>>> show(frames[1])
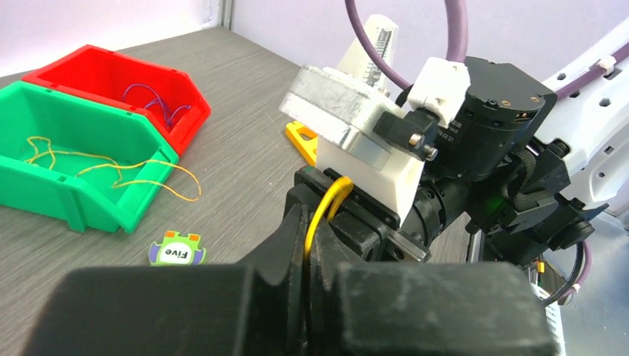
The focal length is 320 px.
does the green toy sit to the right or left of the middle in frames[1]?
Left.

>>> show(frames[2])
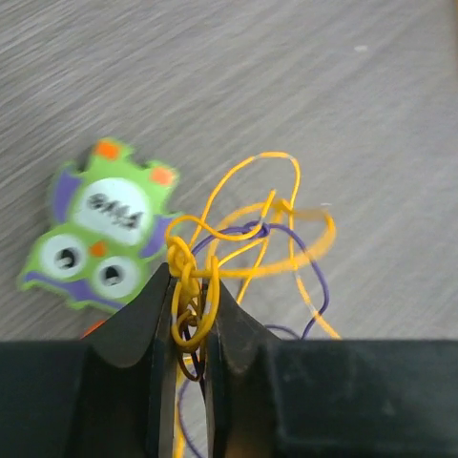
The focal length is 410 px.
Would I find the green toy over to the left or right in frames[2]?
Left.

